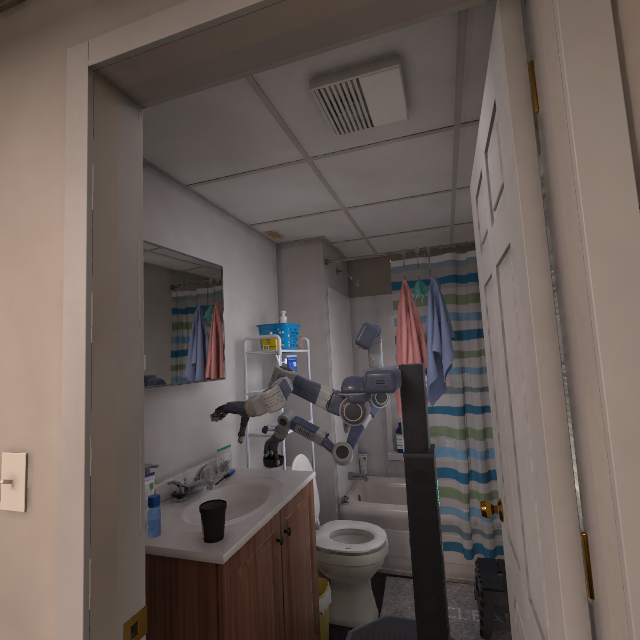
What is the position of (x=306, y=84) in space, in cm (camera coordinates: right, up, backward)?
(-4.3, 74.2, -119.5)

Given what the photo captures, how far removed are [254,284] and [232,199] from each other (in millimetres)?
609

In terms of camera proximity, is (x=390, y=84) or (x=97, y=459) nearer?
(x=97, y=459)

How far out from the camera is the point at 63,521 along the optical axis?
702mm

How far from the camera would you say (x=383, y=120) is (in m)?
1.334

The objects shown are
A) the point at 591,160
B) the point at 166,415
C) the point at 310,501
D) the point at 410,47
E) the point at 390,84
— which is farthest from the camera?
the point at 310,501

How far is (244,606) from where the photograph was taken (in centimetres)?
117.7

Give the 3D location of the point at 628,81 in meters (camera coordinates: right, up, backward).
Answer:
(0.393, 0.304, -0.483)

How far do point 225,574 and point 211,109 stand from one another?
4.817 feet

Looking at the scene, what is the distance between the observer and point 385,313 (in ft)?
10.672

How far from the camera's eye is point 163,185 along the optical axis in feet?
5.596

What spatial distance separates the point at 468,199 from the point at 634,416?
1.973 metres

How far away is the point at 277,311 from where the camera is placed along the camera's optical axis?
277.3 centimetres

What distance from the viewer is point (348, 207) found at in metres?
2.202

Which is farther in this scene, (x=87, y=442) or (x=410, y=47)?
(x=410, y=47)

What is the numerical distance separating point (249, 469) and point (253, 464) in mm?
368

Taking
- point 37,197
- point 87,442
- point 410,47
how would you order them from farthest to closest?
point 410,47 → point 37,197 → point 87,442

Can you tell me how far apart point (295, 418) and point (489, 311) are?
97.9cm

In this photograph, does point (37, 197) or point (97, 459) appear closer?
point (97, 459)

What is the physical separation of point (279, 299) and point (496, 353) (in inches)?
75.12

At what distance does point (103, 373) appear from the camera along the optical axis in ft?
2.464

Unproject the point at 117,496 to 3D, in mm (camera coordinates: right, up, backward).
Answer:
(-406, -353, -759)

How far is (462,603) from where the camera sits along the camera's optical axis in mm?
2120
